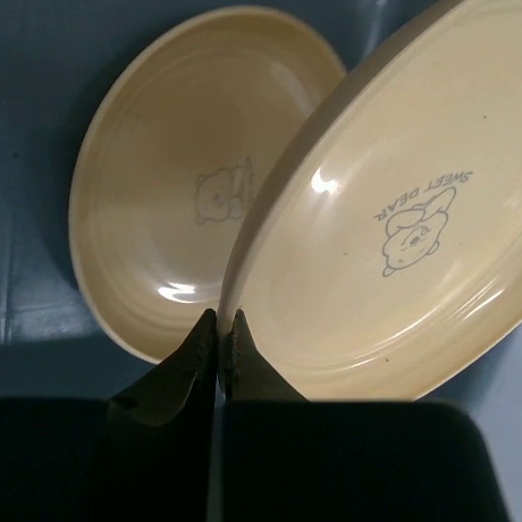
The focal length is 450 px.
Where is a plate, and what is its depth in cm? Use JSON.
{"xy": [198, 120], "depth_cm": 22.5}
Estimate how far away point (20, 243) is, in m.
0.202
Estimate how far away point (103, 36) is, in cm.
19.1
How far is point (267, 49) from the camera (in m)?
0.224
